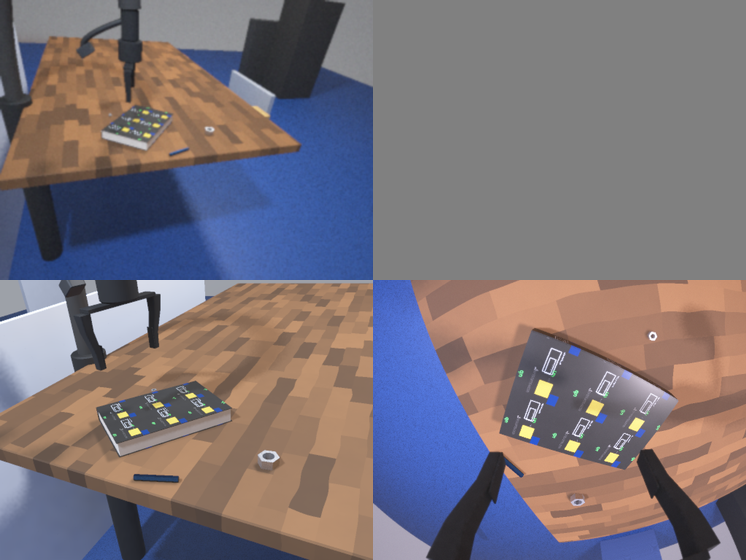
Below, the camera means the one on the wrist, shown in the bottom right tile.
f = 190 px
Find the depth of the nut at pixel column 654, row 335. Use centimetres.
18.7 centimetres
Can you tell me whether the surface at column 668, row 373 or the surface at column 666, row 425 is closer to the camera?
The surface at column 668, row 373
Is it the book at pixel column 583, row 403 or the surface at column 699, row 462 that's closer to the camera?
The book at pixel column 583, row 403
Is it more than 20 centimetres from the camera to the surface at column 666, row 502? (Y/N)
N
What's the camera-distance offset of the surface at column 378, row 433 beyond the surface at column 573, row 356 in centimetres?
104.3 centimetres
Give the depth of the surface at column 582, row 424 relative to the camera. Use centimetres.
22.9 centimetres
